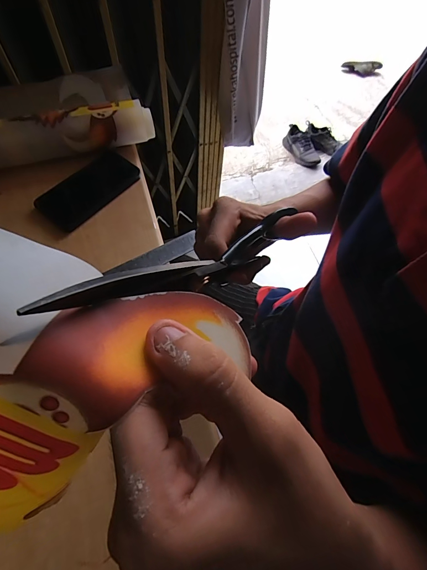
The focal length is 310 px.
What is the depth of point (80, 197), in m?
0.47
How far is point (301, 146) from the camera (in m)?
1.61
